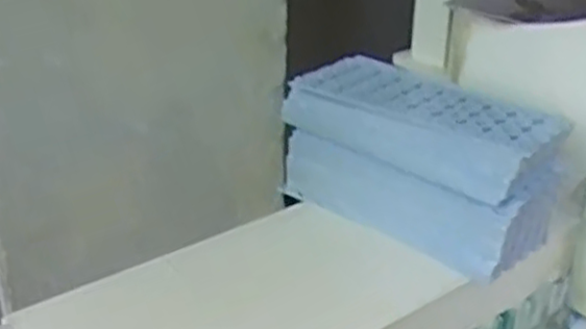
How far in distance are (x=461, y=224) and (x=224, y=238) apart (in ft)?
0.552

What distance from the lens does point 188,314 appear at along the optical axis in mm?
553

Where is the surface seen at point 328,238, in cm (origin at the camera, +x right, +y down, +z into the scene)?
(2.6, 5.4, 55.5)

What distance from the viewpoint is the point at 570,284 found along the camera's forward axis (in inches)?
24.23

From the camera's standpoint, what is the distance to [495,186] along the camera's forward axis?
48.8 centimetres

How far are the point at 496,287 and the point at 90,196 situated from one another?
16.61 inches

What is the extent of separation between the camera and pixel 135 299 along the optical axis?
20.84 inches

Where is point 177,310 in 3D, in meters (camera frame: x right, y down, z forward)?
(-0.082, 0.104, 0.546)

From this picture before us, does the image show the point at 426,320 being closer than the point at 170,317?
Yes

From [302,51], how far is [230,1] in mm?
119

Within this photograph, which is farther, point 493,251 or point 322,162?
point 322,162

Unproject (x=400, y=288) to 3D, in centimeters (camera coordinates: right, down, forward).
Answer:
(8.1, 9.4, 57.7)

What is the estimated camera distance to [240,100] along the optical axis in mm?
916

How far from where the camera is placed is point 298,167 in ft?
1.974

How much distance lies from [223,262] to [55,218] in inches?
11.42

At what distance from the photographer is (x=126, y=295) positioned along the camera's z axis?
1.724 ft

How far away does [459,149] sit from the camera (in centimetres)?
51.3

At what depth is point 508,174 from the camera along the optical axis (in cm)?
48.8

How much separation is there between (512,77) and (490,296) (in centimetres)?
18.6

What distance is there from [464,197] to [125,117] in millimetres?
522

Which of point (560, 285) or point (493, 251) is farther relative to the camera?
point (560, 285)

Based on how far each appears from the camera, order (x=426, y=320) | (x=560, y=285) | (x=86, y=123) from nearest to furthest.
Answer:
(x=426, y=320)
(x=560, y=285)
(x=86, y=123)

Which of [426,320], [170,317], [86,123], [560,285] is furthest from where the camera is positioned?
[86,123]
